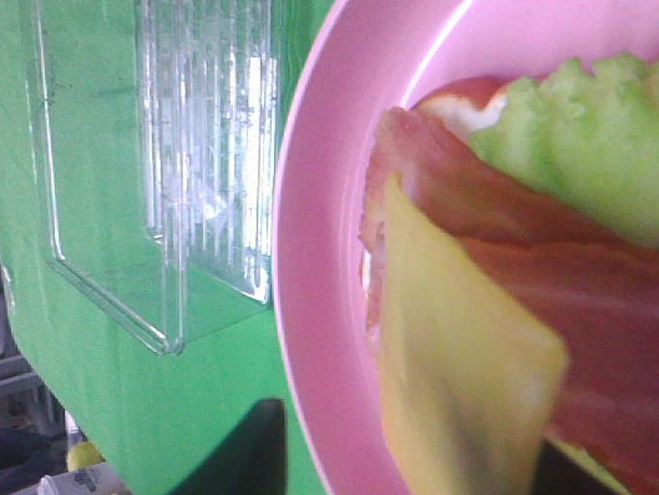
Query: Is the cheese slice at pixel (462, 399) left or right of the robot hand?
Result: right
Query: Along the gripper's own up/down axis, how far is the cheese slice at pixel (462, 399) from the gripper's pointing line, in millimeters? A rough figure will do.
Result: 19 mm up
